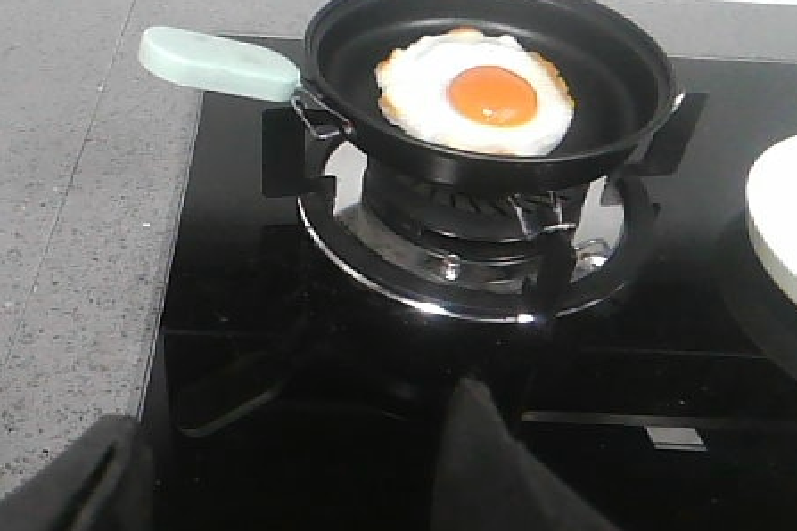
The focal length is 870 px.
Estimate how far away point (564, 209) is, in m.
0.38
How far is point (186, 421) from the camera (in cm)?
35.0
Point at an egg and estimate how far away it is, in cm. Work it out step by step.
Location: (466, 89)
Endpoints: (376, 71), (572, 108)
Span in the image = sqrt((572 - 376)**2 + (108 - 71)**2) = 199 px
Real span ~ 9.1 cm
Depth = focal length * real span / span in the image = 870 * 9.1 / 199 = 39.8 cm
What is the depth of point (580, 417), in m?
0.36
